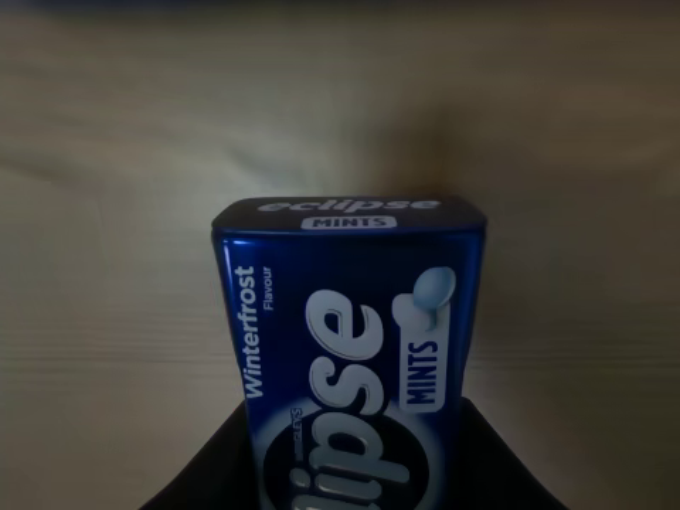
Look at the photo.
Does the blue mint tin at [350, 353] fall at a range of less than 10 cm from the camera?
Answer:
Yes.
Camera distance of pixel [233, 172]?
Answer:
19.3 cm.
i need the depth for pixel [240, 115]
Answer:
19.0 cm.
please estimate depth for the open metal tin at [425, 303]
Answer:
Not in view.
